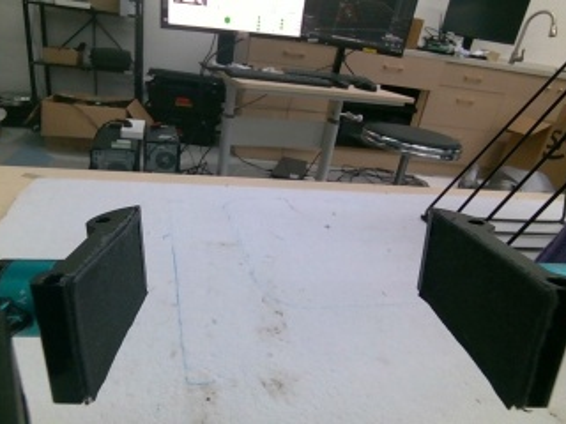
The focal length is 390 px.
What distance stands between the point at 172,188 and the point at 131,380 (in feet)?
0.795

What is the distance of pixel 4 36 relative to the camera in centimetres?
247.4

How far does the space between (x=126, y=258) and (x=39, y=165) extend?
2324 mm

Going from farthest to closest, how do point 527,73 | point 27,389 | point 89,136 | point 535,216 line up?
point 527,73 → point 89,136 → point 535,216 → point 27,389

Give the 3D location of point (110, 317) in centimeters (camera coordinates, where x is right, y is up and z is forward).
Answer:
(-3.6, -2.2, 7.6)

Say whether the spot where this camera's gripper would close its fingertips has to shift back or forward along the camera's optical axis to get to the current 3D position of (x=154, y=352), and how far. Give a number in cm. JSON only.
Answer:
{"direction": "forward", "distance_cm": 7.9}

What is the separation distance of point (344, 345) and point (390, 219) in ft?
0.680

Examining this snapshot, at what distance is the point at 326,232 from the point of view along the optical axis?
1.165 feet

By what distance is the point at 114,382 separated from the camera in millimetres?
173

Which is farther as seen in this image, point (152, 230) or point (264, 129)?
point (264, 129)

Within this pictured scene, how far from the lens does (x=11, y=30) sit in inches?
97.35

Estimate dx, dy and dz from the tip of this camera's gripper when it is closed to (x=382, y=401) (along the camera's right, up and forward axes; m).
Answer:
(0.050, -0.086, 0.079)

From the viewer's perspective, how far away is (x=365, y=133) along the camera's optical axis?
1.313 meters

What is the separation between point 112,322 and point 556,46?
158.09 inches

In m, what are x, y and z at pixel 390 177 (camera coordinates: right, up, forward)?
(0.759, 0.248, 2.836)

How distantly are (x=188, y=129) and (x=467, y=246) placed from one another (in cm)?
279.4

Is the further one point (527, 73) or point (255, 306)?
point (527, 73)

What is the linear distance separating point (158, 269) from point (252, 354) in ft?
0.315

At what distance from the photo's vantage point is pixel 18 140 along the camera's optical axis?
230.2cm

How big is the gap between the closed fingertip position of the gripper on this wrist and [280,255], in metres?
0.192

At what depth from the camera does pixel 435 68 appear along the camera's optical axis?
2673 mm

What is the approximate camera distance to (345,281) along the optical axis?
0.285 meters

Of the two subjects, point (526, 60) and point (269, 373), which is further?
point (526, 60)

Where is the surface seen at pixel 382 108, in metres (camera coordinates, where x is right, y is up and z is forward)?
(0.715, 0.749, 2.851)

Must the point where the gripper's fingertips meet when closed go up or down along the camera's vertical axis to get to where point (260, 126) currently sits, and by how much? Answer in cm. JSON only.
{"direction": "up", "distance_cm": 43.7}

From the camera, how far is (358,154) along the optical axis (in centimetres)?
289.1

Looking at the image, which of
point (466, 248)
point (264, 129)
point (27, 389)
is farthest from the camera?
point (264, 129)
